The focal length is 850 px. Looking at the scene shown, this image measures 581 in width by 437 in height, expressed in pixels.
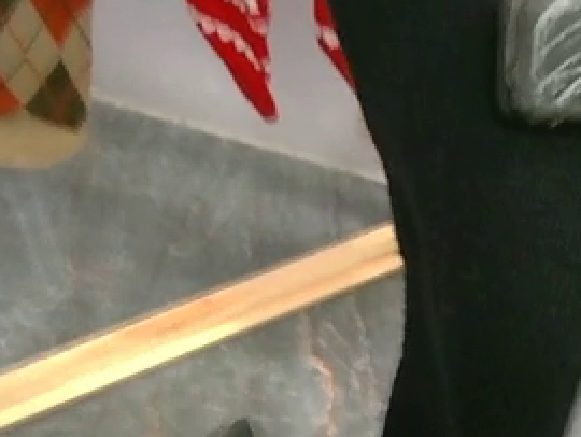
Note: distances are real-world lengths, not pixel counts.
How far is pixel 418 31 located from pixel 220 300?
0.44 meters

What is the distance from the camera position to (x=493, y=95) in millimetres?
105

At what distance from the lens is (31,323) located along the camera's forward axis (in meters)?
0.58

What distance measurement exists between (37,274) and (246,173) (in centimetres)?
17.0

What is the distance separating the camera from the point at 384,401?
52.9 centimetres

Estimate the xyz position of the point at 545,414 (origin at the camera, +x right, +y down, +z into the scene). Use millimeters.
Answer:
(32, 25, 103)

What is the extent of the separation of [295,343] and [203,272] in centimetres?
8.9

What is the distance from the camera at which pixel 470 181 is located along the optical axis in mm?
107

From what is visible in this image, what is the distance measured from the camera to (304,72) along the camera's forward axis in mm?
676

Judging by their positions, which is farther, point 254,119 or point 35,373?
point 254,119

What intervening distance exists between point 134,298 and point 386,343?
17.3 centimetres

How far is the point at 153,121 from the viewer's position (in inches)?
28.35

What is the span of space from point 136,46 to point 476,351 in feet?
2.13

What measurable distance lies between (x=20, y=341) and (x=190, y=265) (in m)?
0.12

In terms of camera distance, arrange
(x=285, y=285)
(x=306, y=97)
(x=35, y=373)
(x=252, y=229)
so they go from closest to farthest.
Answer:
(x=35, y=373) < (x=285, y=285) < (x=252, y=229) < (x=306, y=97)

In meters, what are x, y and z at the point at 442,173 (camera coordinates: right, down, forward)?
(0.019, -0.006, 0.109)

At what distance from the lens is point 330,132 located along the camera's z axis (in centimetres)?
69.8

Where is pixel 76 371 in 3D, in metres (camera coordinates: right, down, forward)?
(-0.124, 0.090, 0.513)

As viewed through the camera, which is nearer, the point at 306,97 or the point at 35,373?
the point at 35,373

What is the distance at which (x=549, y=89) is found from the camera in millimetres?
95

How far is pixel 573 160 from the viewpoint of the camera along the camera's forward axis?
0.332ft

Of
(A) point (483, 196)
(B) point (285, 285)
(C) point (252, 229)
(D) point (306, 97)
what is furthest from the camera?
(D) point (306, 97)
